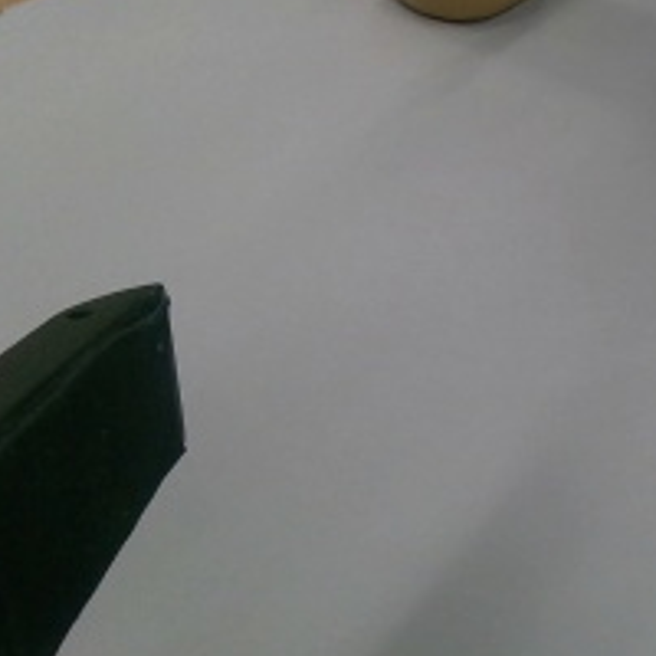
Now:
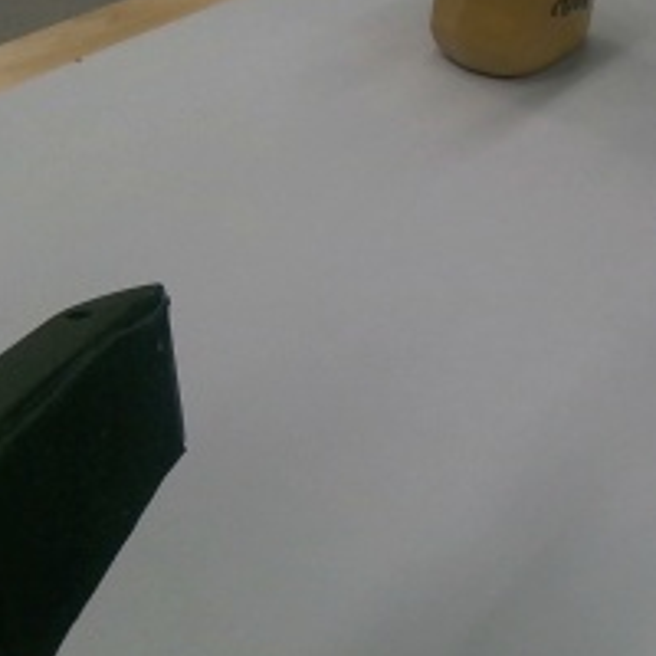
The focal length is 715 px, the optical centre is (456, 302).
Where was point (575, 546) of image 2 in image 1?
[544, 515]
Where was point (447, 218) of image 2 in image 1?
[403, 171]
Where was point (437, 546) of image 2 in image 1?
[397, 521]
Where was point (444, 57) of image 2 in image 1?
[396, 1]
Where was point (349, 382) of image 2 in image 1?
[299, 349]
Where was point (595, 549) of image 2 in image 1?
[565, 518]
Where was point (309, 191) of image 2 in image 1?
[254, 148]
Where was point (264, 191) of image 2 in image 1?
[205, 149]
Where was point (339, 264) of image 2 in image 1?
[287, 224]
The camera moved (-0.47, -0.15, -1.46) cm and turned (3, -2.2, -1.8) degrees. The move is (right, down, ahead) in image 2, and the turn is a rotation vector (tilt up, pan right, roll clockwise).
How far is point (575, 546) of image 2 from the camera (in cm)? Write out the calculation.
Match in image 1: (544, 515)
Lens distortion: small
Without the rotation = (544, 515) rotated by (-3, 2.2, 1.8) degrees = (566, 561)
Parallax in y = 561 − 546 = 15 px
Pixels from centre = 561 − 302 = 259 px
Depth = (focal length × move down − pixels from centre × move ahead) ÷ parallax = (715 × (-0.15) − 259 × (-1.46)) ÷ 15 = (-107.25 − (-378.14)) ÷ 15 = 270.89 ÷ 15 = 18.1 cm
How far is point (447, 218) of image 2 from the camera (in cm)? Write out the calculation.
Match in image 1: (403, 171)
Lens distortion: small
Without the rotation = (403, 171) rotated by (-3, 2.2, 1.8) degrees = (434, 208)
Parallax in x = 434 − 447 = -13 px
Pixels from centre = 434 − 456 = -22 px
Depth = (focal length × move right − pixels from centre × move ahead) ÷ parallax = (715 × (-0.47) − (-22) × (-1.46)) ÷ (-13) = (-336.05 − 32.12) ÷ (-13) = -368.17 ÷ (-13) = 28.3 cm
